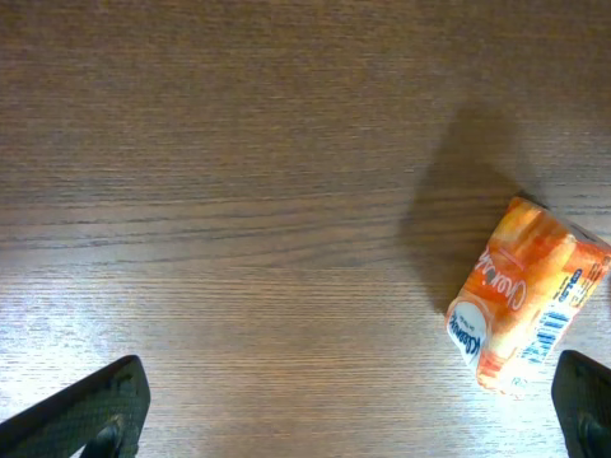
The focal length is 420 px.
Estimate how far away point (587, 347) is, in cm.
23.5
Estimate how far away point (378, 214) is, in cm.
19.7
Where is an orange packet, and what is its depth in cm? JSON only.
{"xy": [544, 265], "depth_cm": 15.8}
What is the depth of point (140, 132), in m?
0.176
